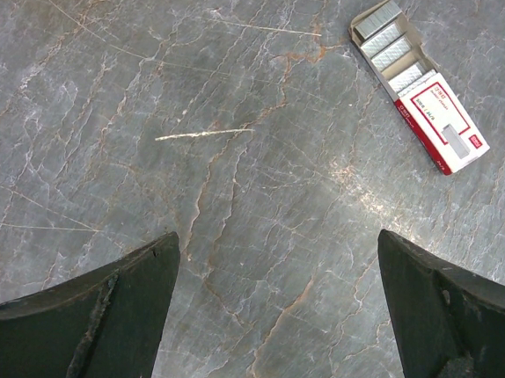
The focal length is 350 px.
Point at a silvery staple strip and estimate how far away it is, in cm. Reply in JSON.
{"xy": [387, 13], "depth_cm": 25.4}
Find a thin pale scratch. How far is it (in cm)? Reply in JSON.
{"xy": [235, 130], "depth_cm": 25.0}
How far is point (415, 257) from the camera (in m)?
0.111
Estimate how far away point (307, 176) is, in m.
0.254
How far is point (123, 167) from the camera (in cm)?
24.0
